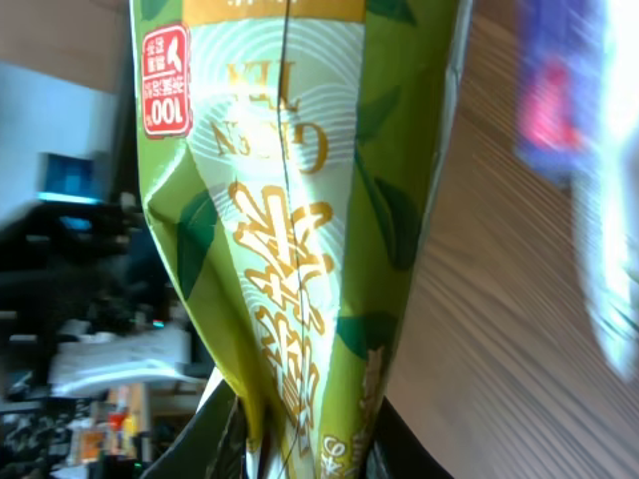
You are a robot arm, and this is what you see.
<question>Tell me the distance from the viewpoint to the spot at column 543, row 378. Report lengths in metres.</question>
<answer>0.304 metres</answer>
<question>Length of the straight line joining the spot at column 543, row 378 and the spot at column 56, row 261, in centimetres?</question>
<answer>36.4 centimetres</answer>
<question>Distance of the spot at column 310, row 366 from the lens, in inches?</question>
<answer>2.7 inches</answer>
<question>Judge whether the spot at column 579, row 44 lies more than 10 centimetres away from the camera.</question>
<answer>yes</answer>
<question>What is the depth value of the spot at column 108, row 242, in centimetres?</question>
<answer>35.5 centimetres</answer>
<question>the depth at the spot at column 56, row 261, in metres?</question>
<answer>0.318 metres</answer>
